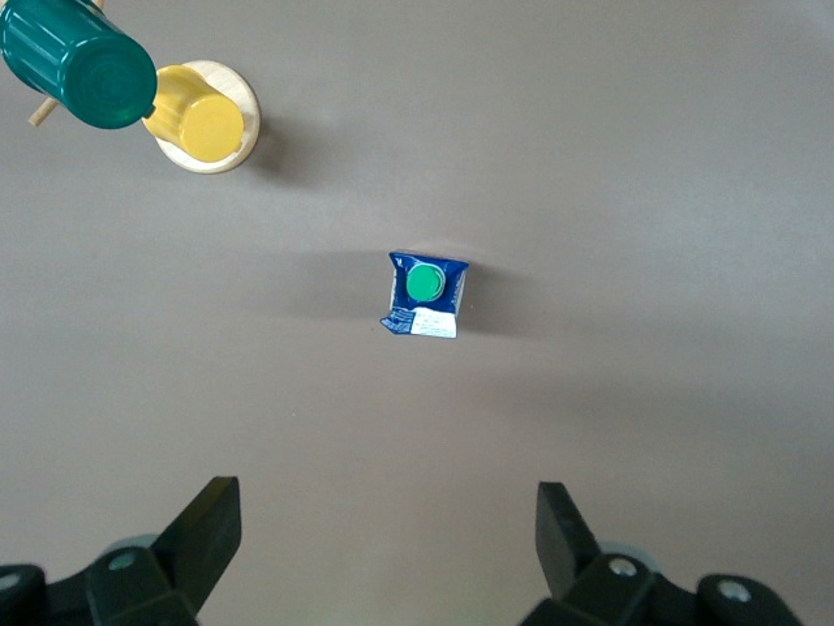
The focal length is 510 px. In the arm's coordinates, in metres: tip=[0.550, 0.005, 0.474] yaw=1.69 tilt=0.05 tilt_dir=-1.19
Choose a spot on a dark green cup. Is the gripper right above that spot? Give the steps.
Dark green cup: at (77, 64)
Going straight down, the gripper lands at: (432, 328)
Gap right in the image ≈ -0.220 m
Gap up in the image ≈ 0.216 m
Image right, in the arm's axes = (cos(yaw), sin(yaw)) = (cos(1.69), sin(1.69)) = (-0.119, 0.993)
Image up, in the arm's axes = (-sin(yaw), cos(yaw)) = (-0.993, -0.119)
Move = gap right × image right + gap up × image up = -0.220 × (-0.119, 0.993) + 0.216 × (-0.993, -0.119) = (-0.188, -0.244) m
Target = tip + move = (0.550, 0.005) + (-0.188, -0.244) = (0.362, -0.239) m
Distance to move = √((-0.188)² + (-0.244)²) = 0.308 m
Lined up (within 0.02 m)? 0.308 ≥ 0.02, so no
